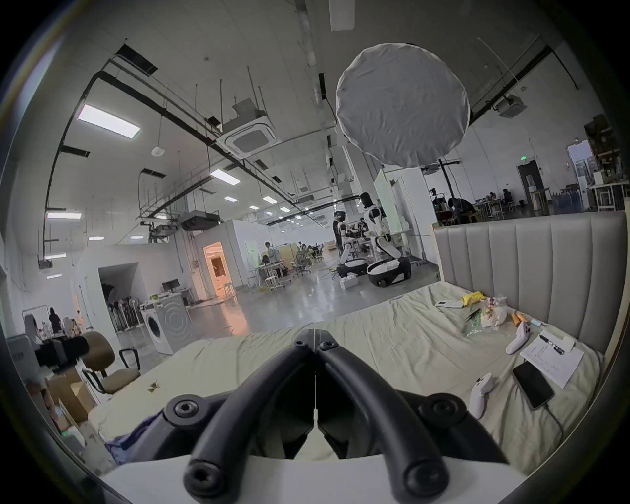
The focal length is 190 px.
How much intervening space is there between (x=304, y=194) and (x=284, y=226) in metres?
1.782

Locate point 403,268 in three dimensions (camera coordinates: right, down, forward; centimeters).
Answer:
(137.2, 25.5, 269.5)

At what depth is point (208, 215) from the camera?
6.629 meters

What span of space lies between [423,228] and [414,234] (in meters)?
0.541

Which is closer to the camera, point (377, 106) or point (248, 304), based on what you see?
point (377, 106)

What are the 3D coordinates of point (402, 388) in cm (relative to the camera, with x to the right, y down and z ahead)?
(25.1, 39.2, 40.3)

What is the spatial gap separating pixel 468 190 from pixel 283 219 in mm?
8618

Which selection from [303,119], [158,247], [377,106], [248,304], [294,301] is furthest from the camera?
[158,247]

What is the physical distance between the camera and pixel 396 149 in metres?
1.029

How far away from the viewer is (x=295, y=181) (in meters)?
8.243

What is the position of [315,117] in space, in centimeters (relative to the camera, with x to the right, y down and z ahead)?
(0.3, -447.2, 514.4)

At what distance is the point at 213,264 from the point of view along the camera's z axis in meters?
7.362

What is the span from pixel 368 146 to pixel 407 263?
2.153 m

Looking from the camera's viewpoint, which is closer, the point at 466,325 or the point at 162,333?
the point at 466,325

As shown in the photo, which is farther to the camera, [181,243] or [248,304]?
[181,243]

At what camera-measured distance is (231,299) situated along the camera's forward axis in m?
5.865

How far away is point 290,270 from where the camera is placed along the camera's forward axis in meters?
7.049

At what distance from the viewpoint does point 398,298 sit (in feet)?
3.511

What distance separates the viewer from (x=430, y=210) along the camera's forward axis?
2355mm

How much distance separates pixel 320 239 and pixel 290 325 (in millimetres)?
5570

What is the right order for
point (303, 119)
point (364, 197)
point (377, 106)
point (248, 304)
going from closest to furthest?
point (377, 106)
point (364, 197)
point (248, 304)
point (303, 119)

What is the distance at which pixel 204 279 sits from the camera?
279.02 inches

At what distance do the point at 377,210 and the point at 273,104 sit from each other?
441.1 cm
